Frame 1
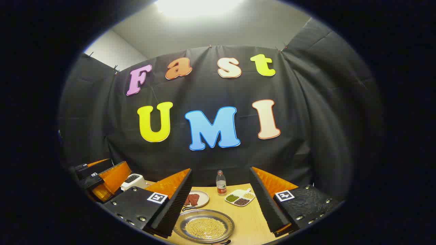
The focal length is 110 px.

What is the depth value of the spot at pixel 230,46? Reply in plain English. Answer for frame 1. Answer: The depth of the spot at pixel 230,46 is 0.807 m.
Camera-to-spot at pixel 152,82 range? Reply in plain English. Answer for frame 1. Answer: In camera coordinates, the spot at pixel 152,82 has a depth of 0.755 m.
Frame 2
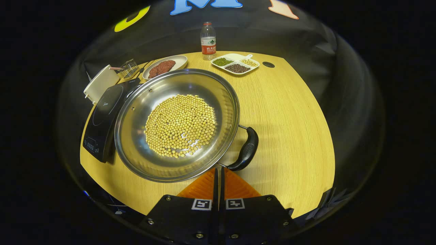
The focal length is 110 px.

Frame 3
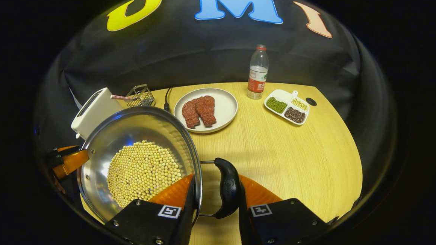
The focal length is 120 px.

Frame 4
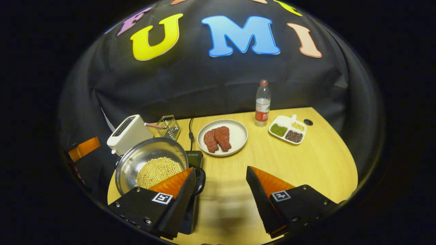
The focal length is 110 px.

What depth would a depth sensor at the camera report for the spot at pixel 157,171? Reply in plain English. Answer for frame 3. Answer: From where the picture was taken, the spot at pixel 157,171 is about 0.172 m away.
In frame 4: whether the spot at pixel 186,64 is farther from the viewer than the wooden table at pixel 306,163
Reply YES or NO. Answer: YES
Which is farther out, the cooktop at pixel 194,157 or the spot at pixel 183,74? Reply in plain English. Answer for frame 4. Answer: Of the cooktop at pixel 194,157 and the spot at pixel 183,74, the one farther from the camera is the spot at pixel 183,74.
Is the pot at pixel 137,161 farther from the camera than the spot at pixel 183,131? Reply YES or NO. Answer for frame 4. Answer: NO
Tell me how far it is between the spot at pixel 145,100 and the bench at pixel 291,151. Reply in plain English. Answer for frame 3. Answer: The direct distance between the spot at pixel 145,100 and the bench at pixel 291,151 works out to 0.566 m.
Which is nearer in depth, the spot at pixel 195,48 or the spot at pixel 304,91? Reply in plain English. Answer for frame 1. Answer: Comparing the spot at pixel 195,48 with the spot at pixel 304,91, the nearer to the camera is the spot at pixel 304,91.
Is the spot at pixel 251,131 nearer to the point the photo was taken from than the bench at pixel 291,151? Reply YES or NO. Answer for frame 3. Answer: NO
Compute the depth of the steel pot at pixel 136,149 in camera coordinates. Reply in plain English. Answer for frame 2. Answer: Relative to the camera, the steel pot at pixel 136,149 sits at a depth of 0.184 m.
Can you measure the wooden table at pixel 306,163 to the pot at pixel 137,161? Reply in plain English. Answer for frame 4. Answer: Going straight from the wooden table at pixel 306,163 to the pot at pixel 137,161 covers 0.565 m.
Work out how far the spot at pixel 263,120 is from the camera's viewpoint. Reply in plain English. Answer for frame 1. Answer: From where the picture was taken, the spot at pixel 263,120 is about 0.736 m away.
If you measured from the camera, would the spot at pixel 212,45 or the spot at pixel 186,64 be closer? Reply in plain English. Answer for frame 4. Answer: Comparing how far the spot at pixel 212,45 and the spot at pixel 186,64 are from the camera, the nearer is the spot at pixel 212,45.
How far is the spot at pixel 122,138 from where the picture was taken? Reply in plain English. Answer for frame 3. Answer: Seen from the camera, the spot at pixel 122,138 lies at a depth of 0.198 m.
